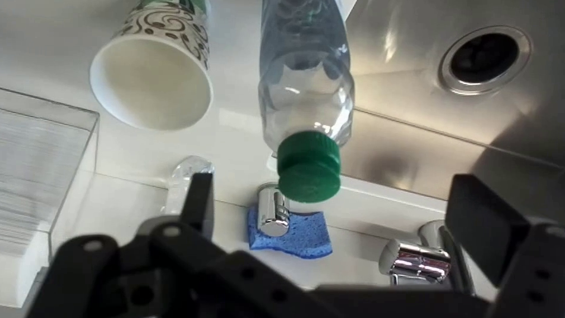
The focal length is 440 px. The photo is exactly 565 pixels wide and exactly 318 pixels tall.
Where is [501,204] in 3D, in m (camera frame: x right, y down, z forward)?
(0.066, 0.014, 0.138)

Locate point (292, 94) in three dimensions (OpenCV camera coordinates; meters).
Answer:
(0.005, -0.032, 0.218)

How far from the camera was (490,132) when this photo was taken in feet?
2.469

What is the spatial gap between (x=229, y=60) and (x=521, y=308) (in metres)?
0.365

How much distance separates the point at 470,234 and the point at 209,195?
3.44 inches

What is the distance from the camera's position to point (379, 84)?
67.8 cm

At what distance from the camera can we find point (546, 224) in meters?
0.128

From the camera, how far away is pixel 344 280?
620 mm

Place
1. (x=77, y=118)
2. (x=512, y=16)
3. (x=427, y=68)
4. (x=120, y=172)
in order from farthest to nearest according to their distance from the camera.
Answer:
(x=427, y=68)
(x=512, y=16)
(x=120, y=172)
(x=77, y=118)

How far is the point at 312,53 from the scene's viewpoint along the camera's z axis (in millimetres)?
224

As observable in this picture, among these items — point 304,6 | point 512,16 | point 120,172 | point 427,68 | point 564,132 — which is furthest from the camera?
point 564,132

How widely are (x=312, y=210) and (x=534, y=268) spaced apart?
52.5 centimetres

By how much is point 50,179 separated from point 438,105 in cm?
56.7

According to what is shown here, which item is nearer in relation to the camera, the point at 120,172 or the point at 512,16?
the point at 120,172

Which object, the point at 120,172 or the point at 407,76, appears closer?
the point at 120,172

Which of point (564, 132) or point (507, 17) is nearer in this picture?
point (507, 17)

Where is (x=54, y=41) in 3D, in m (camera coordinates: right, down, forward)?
(-0.219, -0.113, 0.399)

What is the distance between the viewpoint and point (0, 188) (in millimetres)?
395

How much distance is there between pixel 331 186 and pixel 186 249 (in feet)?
0.345

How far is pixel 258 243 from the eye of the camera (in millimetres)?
566

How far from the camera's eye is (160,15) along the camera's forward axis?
0.299 meters

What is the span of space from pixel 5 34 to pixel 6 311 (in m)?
0.280

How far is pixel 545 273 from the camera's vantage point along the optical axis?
0.098 m
